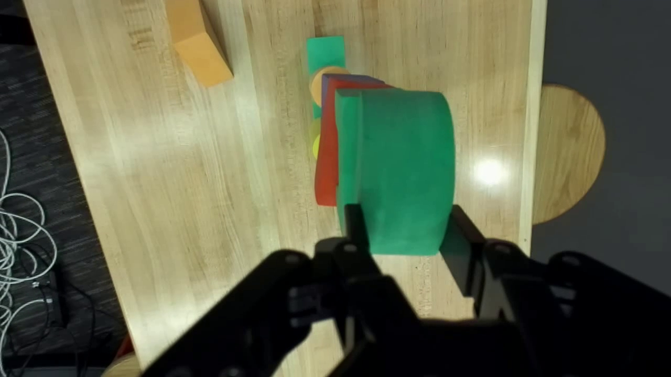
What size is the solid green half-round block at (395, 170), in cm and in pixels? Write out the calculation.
Real size ~ 7.7 cm
Edge pixels: (394, 88), (397, 253)
Size in pixels = sqrt((397 - 394)**2 + (253 - 88)**2) = 165 px
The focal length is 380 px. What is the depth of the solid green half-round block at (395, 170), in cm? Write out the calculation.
Depth = focal length * real size / size in pixels = 380 * 7.7 / 165 = 17.7 cm
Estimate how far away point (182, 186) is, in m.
0.508
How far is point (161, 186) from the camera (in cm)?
50.6
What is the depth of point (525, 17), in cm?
49.2
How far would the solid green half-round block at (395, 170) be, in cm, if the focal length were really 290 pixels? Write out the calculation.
Depth = focal length * real size / size in pixels = 290 * 7.7 / 165 = 13.5 cm
